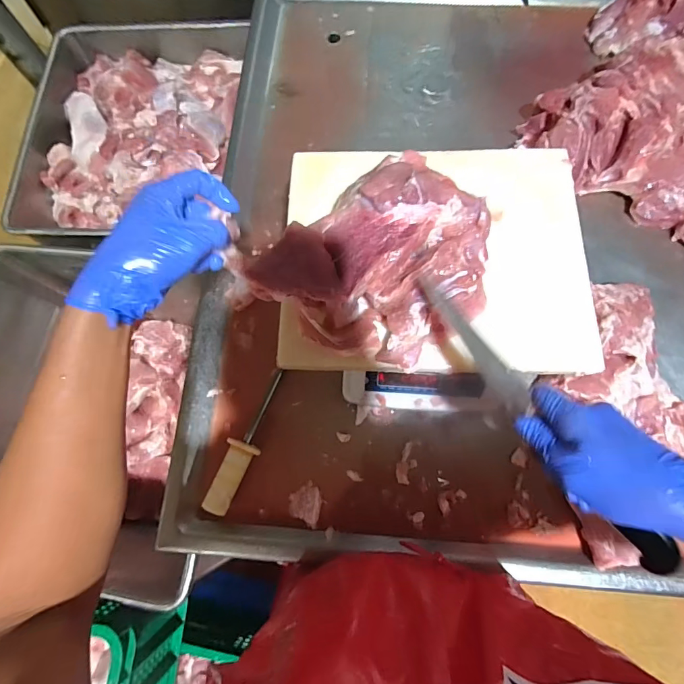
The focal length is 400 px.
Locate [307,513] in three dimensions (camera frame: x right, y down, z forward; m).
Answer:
(-0.050, 0.250, 0.580)

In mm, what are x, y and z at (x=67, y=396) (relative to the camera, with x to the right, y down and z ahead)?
(-190, 38, 275)

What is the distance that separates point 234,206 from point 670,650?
1.913 metres

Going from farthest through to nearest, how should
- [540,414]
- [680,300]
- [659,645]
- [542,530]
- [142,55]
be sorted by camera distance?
[659,645] → [142,55] → [680,300] → [542,530] → [540,414]

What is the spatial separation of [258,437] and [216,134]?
0.783 metres

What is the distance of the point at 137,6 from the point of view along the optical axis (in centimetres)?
146.8

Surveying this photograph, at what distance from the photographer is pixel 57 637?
245mm

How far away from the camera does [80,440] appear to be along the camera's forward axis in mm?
279

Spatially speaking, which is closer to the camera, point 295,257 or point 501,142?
point 295,257

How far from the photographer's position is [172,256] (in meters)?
0.295

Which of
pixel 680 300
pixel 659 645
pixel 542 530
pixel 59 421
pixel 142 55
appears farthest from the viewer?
pixel 659 645

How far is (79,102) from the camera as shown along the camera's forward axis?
1029 millimetres

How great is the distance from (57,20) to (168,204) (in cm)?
192.0

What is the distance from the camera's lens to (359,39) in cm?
85.0

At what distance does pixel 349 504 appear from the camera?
0.588 m

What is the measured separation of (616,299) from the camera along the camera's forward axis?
0.596 m

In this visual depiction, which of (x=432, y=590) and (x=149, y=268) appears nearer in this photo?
(x=149, y=268)

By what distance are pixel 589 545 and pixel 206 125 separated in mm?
1138

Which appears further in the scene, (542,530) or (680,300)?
(680,300)

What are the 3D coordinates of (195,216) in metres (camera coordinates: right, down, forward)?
(-0.131, -0.113, 0.355)

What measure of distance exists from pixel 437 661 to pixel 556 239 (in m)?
0.469

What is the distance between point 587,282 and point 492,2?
28.96 inches

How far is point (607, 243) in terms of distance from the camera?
0.694m
